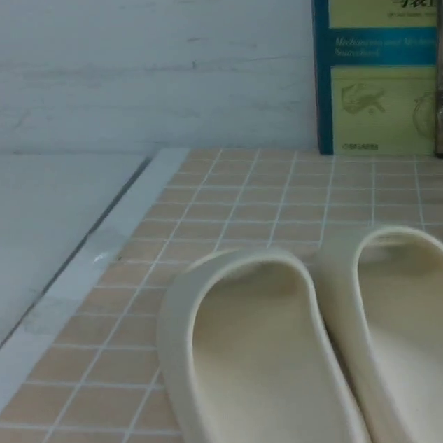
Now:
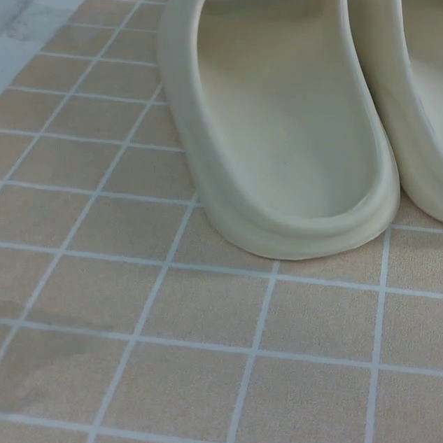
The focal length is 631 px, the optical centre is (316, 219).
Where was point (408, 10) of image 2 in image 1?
[369, 282]
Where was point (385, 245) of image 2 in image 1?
out of view
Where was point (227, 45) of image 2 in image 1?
[217, 329]
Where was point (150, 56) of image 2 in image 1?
[150, 339]
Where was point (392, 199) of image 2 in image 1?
out of view
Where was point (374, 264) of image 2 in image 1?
out of view
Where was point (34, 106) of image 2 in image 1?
[48, 400]
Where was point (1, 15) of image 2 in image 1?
[18, 306]
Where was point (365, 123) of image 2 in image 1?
[339, 404]
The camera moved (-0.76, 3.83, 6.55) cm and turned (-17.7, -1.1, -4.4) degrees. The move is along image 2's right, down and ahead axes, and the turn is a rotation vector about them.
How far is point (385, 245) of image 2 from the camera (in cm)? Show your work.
In image 1: out of view, so can't triangulate
Estimated depth: about 29.5 cm
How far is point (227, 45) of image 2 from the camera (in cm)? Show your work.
In image 1: (217, 329)
Lens distortion: small
Without the rotation = (217, 329) rotated by (17.7, 1.1, 4.4) degrees = (229, 125)
Shift in y = 125 - 45 = 80 px
Pixels from centre = 125 - 219 = -94 px
Depth = (focal length * move down - pixels from centre * move ahead) / shift = (631 * 3.83 - (-94) * 6.55) / 80 = (2416.73 - (-615.7)) / 80 = 3032.43 / 80 = 37.9 cm
